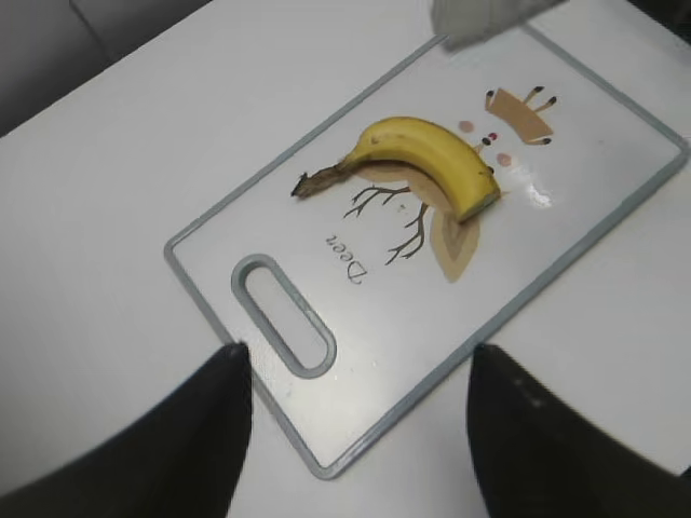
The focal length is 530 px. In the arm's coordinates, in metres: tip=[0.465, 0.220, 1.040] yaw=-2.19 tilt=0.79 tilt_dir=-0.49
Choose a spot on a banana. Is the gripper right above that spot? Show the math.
Banana: pixel (418, 142)
Spot straight below the gripper: (399, 449)
Error right in the picture ≈ 0.021 m
Error up in the picture ≈ 0.217 m
Picture right, in the arm's axes = (cos(yaw), sin(yaw)) = (cos(-2.19), sin(-2.19)) = (-0.580, -0.814)
Picture up, in the arm's axes = (-sin(yaw), cos(yaw)) = (0.814, -0.580)
Move = error right × picture right + error up × picture up = 0.021 × (-0.580, -0.814) + 0.217 × (0.814, -0.580) = (0.164, -0.143) m
New position = tip + move = (0.465, 0.220) + (0.164, -0.143) = (0.629, 0.077) m
Length of the move = √(0.164² + (-0.143)²) = 0.218 m
Lined up (within 0.02 m)? 0.218 ≥ 0.02, so no
